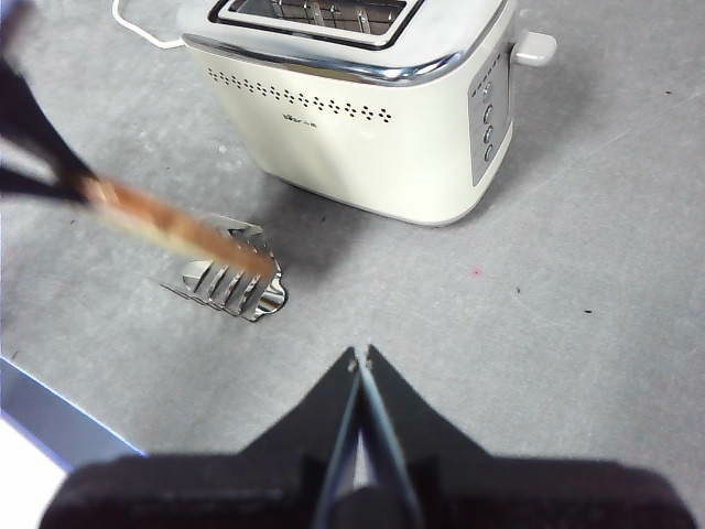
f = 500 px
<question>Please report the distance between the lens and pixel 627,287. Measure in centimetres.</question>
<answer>Close to 38.8 centimetres.</answer>
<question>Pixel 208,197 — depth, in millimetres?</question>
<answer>Depth: 538 millimetres.</answer>
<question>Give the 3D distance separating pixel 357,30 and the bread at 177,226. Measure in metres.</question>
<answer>Around 0.199 metres.</answer>
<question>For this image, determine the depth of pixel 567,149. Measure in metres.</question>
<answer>That's 0.465 metres.</answer>
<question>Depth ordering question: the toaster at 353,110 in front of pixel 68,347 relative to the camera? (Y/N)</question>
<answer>Y</answer>
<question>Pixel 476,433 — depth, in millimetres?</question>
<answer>359 millimetres, roughly.</answer>
